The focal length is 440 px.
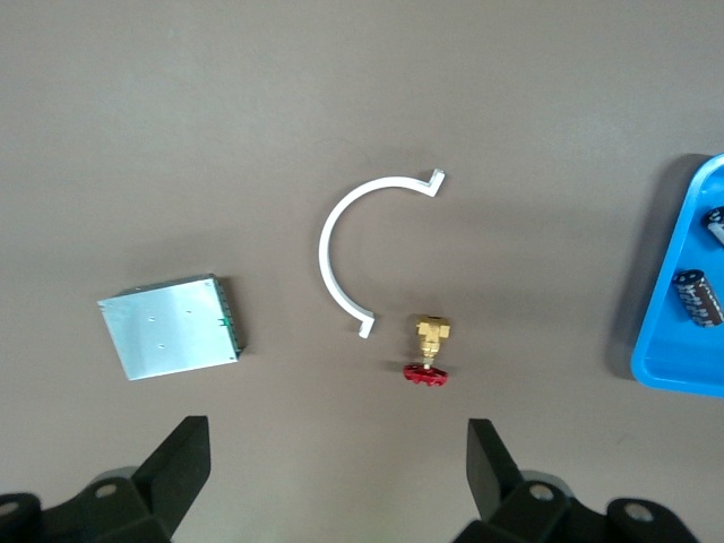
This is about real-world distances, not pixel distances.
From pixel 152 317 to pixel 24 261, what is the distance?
6.70 inches

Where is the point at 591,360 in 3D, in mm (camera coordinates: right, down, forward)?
(270, 101, 522)

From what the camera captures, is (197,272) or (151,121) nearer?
(151,121)

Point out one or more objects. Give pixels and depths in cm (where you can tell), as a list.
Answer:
- red handle (425, 375): 48.7 cm
- flat metal box (170, 325): 47.4 cm
- white half-ring (325, 246)

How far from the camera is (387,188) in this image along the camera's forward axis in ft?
1.55

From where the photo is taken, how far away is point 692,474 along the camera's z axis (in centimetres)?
56.3

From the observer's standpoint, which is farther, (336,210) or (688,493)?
(688,493)

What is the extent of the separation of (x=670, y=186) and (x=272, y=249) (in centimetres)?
43.8

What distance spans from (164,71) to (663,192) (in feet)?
1.77

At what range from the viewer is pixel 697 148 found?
1.502ft

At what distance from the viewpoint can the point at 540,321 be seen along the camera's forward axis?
51.0 cm

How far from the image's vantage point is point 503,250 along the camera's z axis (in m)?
0.49

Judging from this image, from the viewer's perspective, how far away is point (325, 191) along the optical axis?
473 mm

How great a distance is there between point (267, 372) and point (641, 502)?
47.3 cm

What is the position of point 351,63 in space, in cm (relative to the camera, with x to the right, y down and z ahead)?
(-1.5, -21.4, 44.0)

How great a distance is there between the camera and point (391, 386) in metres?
0.53

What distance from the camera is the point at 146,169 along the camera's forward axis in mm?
467
